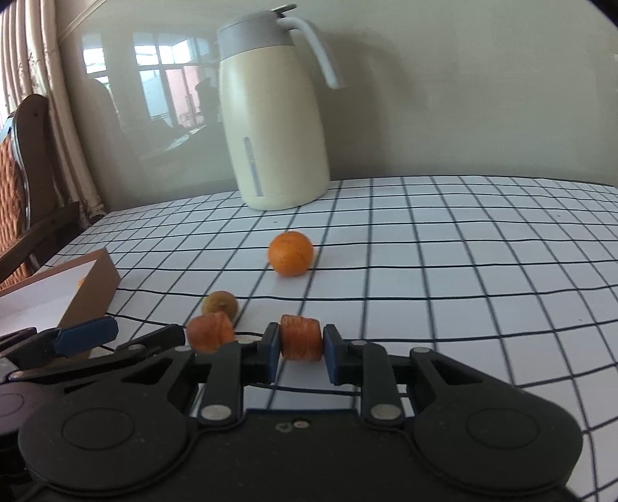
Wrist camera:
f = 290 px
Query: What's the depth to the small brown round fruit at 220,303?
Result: around 198 mm
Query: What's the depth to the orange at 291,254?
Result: around 233 mm
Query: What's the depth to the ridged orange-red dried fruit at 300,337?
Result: around 131 mm
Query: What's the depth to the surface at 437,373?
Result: around 71 mm
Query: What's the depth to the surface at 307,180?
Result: around 362 mm
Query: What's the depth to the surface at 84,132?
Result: around 520 mm
